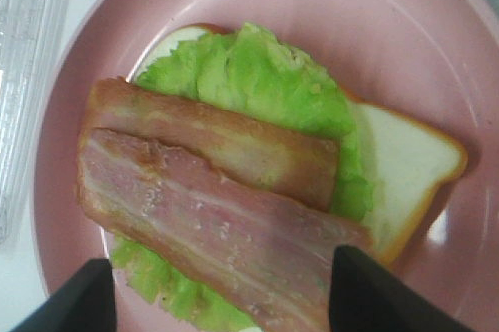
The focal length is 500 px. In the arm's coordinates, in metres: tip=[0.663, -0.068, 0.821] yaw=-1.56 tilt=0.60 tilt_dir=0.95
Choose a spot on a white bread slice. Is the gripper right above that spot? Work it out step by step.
White bread slice: pixel (403, 161)
Where the gripper would land: (286, 249)
Error right in the picture ~ 0.034 m
Error up in the picture ~ 0.030 m
Picture right, in the arm's axes = (cos(yaw), sin(yaw)) = (cos(-1.56), sin(-1.56)) = (0.011, -1.000)
Picture up, in the arm's axes = (-sin(yaw), cos(yaw)) = (1.000, 0.011)
Move = error right * picture right + error up * picture up = 0.034 * (0.011, -1.000) + 0.030 * (1.000, 0.011) = (0.030, -0.034) m
Goal = tip + move = (0.663, -0.068) + (0.030, -0.034) = (0.693, -0.102) m
Distance to move = sqrt(0.030**2 + (-0.034)**2) = 0.045 m
Lined up (within 0.02 m)? 0.045 >= 0.02, so no
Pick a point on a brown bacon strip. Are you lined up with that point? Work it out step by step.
Brown bacon strip: pixel (223, 133)
Where the gripper would land: (286, 249)
Error right in the picture ~ -0.030 m
Error up in the picture ~ 0.039 m
Picture right, in the arm's axes = (cos(yaw), sin(yaw)) = (cos(-1.56), sin(-1.56)) = (0.011, -1.000)
Picture up, in the arm's axes = (-sin(yaw), cos(yaw)) = (1.000, 0.011)
Move = error right * picture right + error up * picture up = -0.030 * (0.011, -1.000) + 0.039 * (1.000, 0.011) = (0.039, 0.030) m
Goal = tip + move = (0.663, -0.068) + (0.039, 0.030) = (0.702, -0.038) m
Distance to move = sqrt(0.039**2 + 0.030**2) = 0.049 m
Lined up (within 0.02 m)? 0.049 >= 0.02, so no
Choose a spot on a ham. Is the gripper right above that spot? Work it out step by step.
Ham: pixel (223, 226)
Where the gripper would land: (286, 249)
Error right in the picture ~ -0.025 m
Error up in the picture ~ 0.005 m
Picture right, in the arm's axes = (cos(yaw), sin(yaw)) = (cos(-1.56), sin(-1.56)) = (0.011, -1.000)
Picture up, in the arm's axes = (-sin(yaw), cos(yaw)) = (1.000, 0.011)
Move = error right * picture right + error up * picture up = -0.025 * (0.011, -1.000) + 0.005 * (1.000, 0.011) = (0.005, 0.025) m
Goal = tip + move = (0.663, -0.068) + (0.005, 0.025) = (0.668, -0.043) m
Distance to move = sqrt(0.005**2 + 0.025**2) = 0.025 m
Lined up (within 0.02 m)? 0.025 >= 0.02, so no
